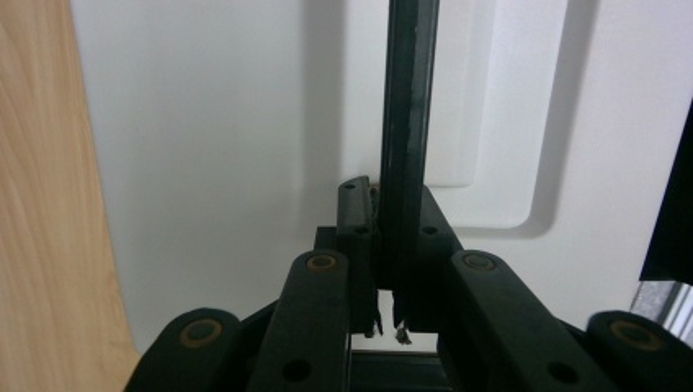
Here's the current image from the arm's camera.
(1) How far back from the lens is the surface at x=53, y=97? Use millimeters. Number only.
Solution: 289
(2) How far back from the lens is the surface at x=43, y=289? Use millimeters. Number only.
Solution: 342
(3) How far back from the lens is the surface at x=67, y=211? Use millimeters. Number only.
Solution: 319
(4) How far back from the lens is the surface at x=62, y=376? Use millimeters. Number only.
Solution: 373
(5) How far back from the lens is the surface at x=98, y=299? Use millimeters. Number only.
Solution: 346
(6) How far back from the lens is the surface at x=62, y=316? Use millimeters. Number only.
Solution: 351
